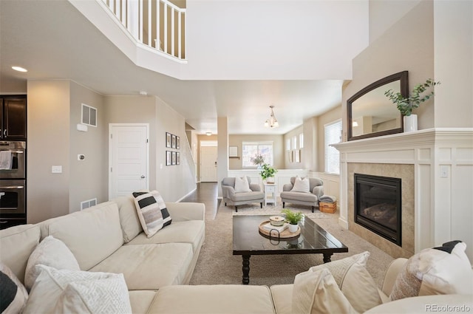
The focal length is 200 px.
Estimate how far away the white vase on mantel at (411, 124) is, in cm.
228.7
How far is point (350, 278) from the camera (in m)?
0.87
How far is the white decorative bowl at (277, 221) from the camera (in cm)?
247.1
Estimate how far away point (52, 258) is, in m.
1.09
